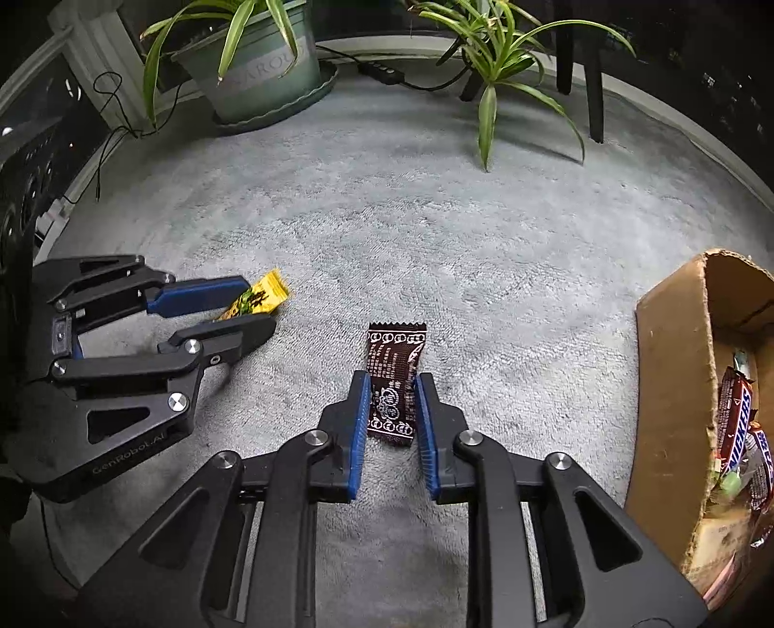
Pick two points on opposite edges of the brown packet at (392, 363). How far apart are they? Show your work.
True span ≈ 5.1 cm
Opposite edges: (384, 437), (398, 322)
Apparent span = √((398 - 384)² + (437 - 322)²) = 116 px
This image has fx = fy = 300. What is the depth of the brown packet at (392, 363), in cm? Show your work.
Depth = focal length · true span / apparent span = 300 · 5.1 / 116 = 13.2 cm
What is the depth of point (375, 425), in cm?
12.0
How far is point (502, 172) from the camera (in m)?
0.177
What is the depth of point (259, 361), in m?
0.143
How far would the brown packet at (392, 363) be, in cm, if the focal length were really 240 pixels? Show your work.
Depth = focal length · true span / apparent span = 240 · 5.1 / 116 = 10.6 cm
